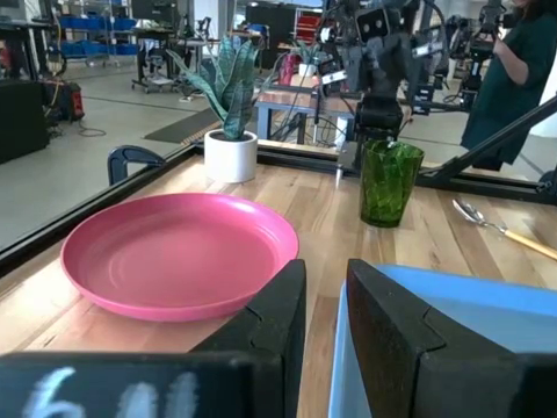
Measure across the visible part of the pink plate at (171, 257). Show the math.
Real size ≈ 23.7 cm
Opposite edges: (62, 257), (294, 257)
Size in the image = 294 − 62 = 232 px
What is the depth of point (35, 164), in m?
2.929
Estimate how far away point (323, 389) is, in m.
0.297
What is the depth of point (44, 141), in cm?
320.7
